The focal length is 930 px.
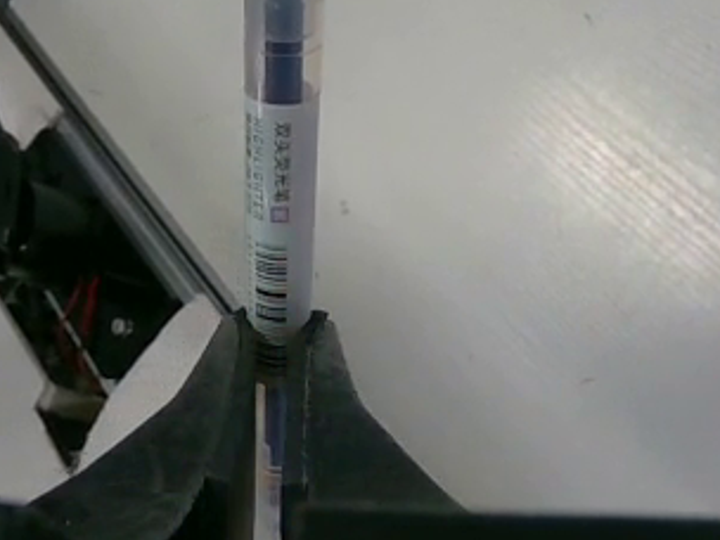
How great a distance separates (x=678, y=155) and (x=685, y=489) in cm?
14.5

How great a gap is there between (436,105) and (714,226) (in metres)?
0.158

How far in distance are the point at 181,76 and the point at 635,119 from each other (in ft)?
1.001

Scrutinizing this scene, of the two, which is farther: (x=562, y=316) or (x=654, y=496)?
(x=562, y=316)

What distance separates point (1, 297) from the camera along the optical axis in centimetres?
64.8

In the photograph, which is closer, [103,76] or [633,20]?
[633,20]

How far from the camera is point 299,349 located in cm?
12.6

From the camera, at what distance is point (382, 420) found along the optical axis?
0.473m

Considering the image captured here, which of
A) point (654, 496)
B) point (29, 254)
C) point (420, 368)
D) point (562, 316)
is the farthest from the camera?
point (29, 254)

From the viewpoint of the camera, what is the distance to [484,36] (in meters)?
0.489

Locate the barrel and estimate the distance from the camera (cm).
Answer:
[280, 86], 11.4 cm

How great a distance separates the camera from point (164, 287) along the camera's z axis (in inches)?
22.21

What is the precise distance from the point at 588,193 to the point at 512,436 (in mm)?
119

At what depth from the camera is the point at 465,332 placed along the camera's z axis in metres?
0.459

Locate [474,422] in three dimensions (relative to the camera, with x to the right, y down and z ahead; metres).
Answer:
(0.054, 0.072, 0.446)

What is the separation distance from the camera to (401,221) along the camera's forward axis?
0.492 m

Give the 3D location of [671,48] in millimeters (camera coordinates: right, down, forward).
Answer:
(145, -103, 434)

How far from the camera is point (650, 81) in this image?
43.7 cm
